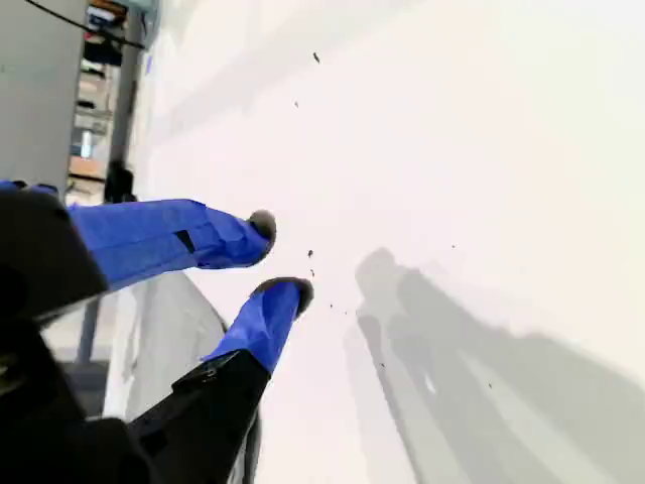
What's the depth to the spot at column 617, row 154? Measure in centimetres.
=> Approximately 8.9 cm.
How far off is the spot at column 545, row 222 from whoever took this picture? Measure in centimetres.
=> Approximately 10.0 cm.
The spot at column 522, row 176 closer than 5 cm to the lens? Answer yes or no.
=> No.
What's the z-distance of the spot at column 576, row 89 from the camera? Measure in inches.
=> Approximately 3.8 in.
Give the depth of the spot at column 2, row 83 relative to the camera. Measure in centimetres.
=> Approximately 54.2 cm.
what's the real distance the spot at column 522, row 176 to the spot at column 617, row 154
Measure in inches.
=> Approximately 0.8 in.
